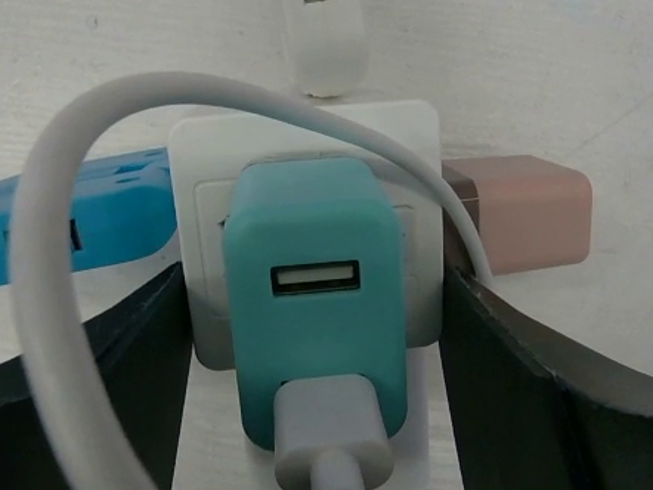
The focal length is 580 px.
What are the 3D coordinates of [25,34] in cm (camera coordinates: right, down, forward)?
(-11.1, -7.7, 20.8)

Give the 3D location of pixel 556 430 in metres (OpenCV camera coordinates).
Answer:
(0.028, 0.023, 0.072)

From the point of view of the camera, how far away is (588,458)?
0.208 ft

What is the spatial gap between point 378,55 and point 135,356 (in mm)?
144

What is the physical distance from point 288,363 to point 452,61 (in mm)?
136

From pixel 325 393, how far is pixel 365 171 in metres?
0.045

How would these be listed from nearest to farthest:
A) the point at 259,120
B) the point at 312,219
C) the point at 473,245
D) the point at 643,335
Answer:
the point at 312,219
the point at 259,120
the point at 473,245
the point at 643,335

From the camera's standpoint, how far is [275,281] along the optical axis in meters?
0.110

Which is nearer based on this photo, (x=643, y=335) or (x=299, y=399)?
(x=299, y=399)

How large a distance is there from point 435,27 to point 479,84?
0.085 ft

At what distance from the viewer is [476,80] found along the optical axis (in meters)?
0.202

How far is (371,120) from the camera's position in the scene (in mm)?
130

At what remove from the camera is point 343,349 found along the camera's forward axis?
0.372ft

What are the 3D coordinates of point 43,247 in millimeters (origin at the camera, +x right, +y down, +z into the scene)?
(-32, 0, 65)

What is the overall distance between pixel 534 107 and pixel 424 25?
0.048 m

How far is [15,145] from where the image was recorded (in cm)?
20.7

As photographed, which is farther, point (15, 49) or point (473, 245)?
point (15, 49)

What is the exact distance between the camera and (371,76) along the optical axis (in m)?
0.203

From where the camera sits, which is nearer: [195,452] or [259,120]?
[259,120]

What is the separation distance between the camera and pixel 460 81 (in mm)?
202

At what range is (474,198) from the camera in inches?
6.06

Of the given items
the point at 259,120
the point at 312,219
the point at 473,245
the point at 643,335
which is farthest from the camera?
the point at 643,335

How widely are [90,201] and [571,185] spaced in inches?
4.84
